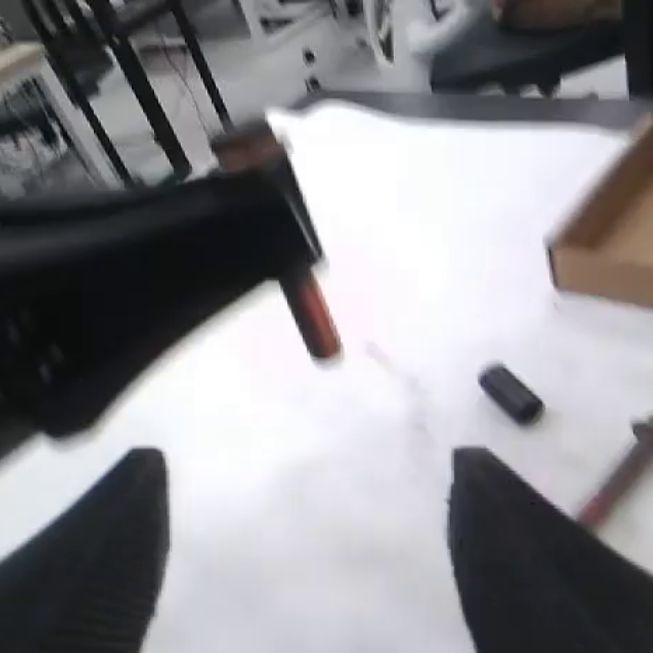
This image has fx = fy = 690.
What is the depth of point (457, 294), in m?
0.447
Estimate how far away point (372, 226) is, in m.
0.547
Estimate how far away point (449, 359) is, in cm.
40.3
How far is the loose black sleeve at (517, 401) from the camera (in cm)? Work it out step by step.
Physical size ~ 3.6 cm
Endpoints: (484, 370), (537, 420)
Size in the image = sqrt((537 - 484)**2 + (420 - 370)**2) = 73 px
Distance = focal length * physical size / size in the image = 690 * 3.6 / 73 = 34.0 cm
